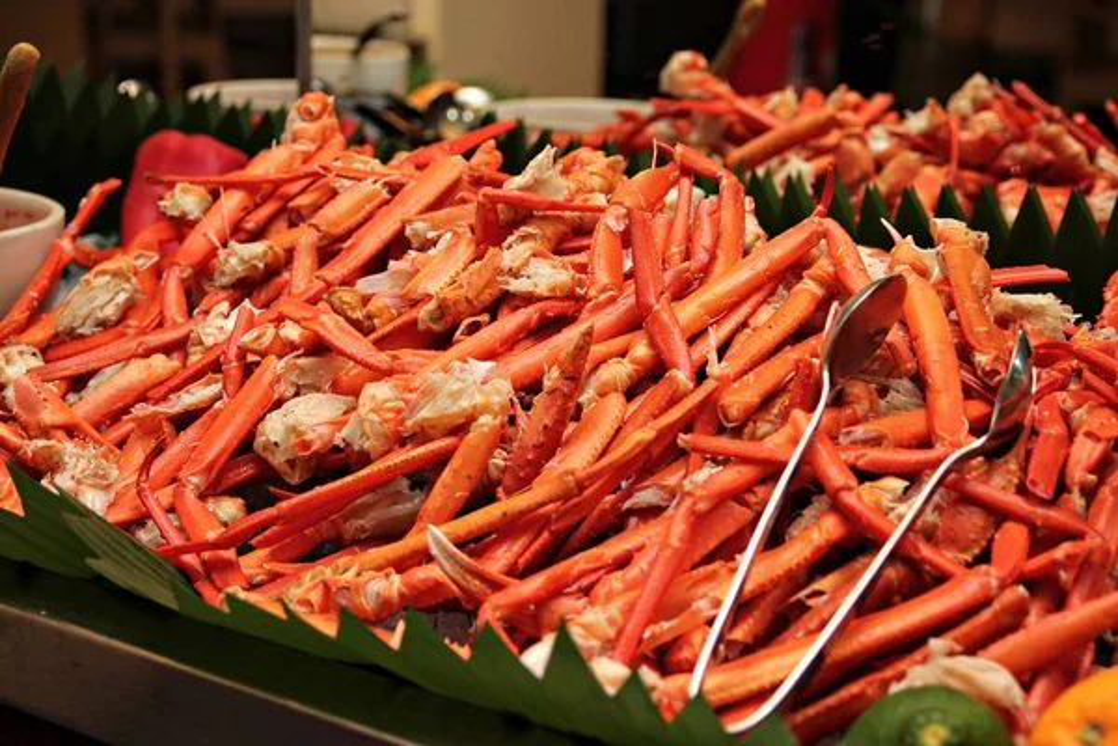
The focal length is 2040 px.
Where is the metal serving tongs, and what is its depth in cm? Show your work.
Position in the image: (833, 368)
Edges: (688, 689), (889, 275)
Size in the image = √((889 − 688)² + (689 − 275)²) = 460 px
Physical size ≈ 23.2 cm
Distance = focal length × physical size / size in the image = 2040 × 23.2 / 460 = 102.9 cm
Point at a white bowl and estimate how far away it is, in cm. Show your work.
Position in the image: (567, 112)
Edges: (496, 112), (651, 110)
Size in the image = √((651 − 496)² + (112 − 110)²) = 155 px
Physical size ≈ 16.6 cm
Distance = focal length × physical size / size in the image = 2040 × 16.6 / 155 = 218.5 cm
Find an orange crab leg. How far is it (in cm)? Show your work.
Position in the image: (845, 642)
Edges: (666, 698), (997, 586)
Size in the image = √((997 − 666)² + (698 − 586)²) = 349 px
Physical size ≈ 16.0 cm
Distance = focal length × physical size / size in the image = 2040 × 16.0 / 349 = 93.5 cm
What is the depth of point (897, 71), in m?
3.090
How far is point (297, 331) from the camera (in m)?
1.166
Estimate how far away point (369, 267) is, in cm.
126.4
